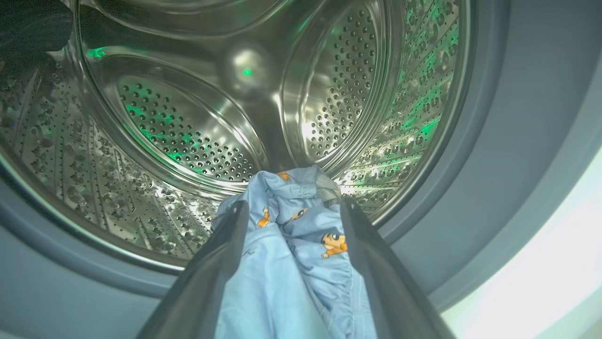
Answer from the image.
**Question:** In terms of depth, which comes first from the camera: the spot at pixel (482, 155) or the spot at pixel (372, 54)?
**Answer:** spot at pixel (482, 155)

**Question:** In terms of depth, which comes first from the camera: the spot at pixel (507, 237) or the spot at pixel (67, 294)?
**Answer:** spot at pixel (507, 237)

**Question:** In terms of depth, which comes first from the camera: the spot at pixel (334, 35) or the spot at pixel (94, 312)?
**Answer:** spot at pixel (94, 312)

